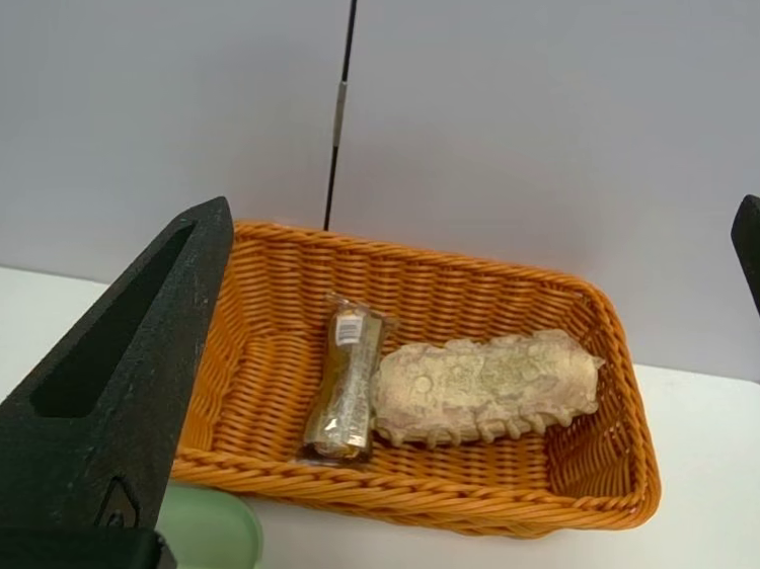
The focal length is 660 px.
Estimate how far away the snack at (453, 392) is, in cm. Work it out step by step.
Real size ~ 14.3 cm
Opposite edges: (373, 400), (597, 378)
Apparent size = sqrt((597 - 373)**2 + (400 - 378)**2) = 225 px
Depth = focal length * real size / apparent size = 660 * 14.3 / 225 = 41.9 cm
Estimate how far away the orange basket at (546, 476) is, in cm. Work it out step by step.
Real size ~ 18.1 cm
Opposite edges: (409, 525), (455, 255)
Apparent size = sqrt((455 - 409)**2 + (525 - 255)**2) = 274 px
Depth = focal length * real size / apparent size = 660 * 18.1 / 274 = 43.6 cm
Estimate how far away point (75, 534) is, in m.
0.061
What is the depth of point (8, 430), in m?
0.073
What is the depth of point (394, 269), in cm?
47.4
